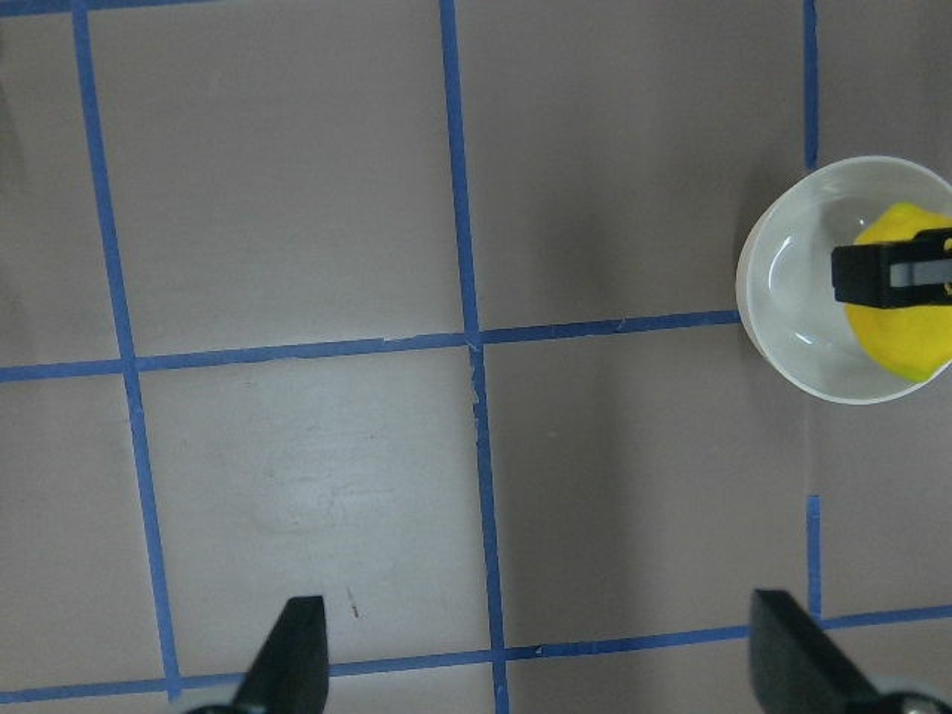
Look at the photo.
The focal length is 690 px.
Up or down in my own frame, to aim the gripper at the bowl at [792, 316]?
Up
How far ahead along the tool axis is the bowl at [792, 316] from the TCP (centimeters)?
33.4 centimeters
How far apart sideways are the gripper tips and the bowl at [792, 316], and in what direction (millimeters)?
204 millimeters to the right
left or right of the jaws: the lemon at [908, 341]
Right
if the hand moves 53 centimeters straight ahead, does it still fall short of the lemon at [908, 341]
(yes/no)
No
